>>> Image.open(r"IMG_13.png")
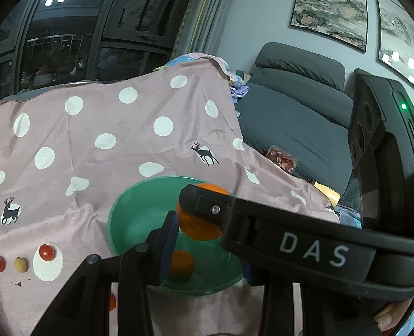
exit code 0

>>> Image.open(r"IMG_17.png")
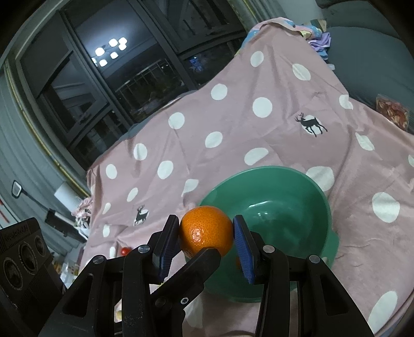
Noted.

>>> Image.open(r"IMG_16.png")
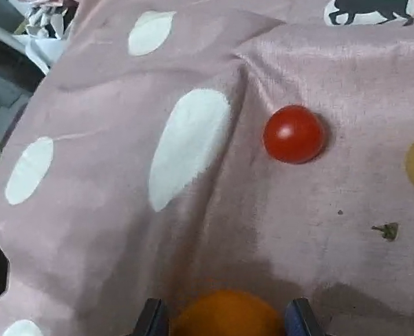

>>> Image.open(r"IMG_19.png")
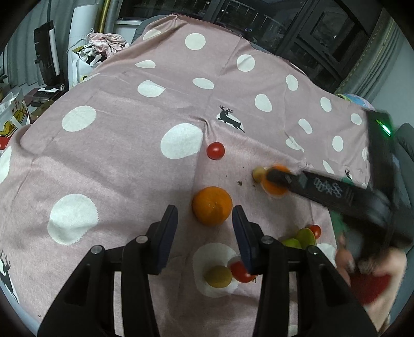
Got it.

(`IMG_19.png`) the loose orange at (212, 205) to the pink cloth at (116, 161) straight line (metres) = 0.137
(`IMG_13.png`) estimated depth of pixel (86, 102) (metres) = 0.420
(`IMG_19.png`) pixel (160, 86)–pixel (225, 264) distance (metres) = 0.357
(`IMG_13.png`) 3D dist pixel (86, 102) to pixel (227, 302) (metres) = 0.626
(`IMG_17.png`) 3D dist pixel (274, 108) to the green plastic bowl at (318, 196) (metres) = 0.359
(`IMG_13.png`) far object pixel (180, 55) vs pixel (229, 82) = pixel (180, 55)
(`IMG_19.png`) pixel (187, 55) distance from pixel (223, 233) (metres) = 0.517
